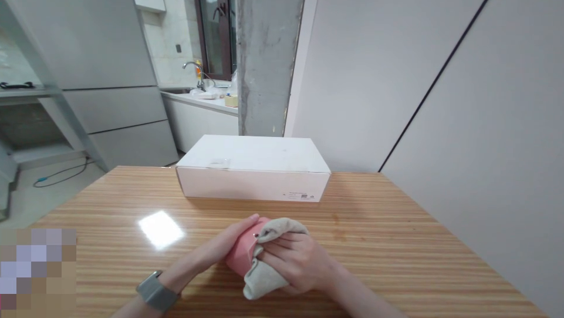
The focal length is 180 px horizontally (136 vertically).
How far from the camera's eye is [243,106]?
791 millimetres

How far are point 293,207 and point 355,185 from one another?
22.4 cm

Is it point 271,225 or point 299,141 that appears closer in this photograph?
point 271,225

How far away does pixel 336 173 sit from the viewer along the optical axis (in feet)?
2.094

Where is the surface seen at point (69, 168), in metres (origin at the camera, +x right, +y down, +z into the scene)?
(-2.102, 0.130, 1.580)

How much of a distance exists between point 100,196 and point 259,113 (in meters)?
0.628

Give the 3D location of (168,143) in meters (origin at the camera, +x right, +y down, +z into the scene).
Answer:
(-1.030, -0.190, 1.545)

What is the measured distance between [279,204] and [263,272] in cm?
24.5

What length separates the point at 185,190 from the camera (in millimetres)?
438

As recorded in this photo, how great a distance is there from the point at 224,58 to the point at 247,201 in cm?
195.9

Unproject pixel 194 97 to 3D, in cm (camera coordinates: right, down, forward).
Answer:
(-59.8, -55.1, 115.4)

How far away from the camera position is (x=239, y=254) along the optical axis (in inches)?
10.03

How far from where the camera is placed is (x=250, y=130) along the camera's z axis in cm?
85.0

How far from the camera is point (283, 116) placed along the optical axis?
0.694 meters

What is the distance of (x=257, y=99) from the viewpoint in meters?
0.723

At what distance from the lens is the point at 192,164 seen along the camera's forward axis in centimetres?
39.3

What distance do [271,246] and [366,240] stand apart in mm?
230

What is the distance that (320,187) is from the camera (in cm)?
44.9

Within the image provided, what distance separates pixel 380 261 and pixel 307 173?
23.4 cm
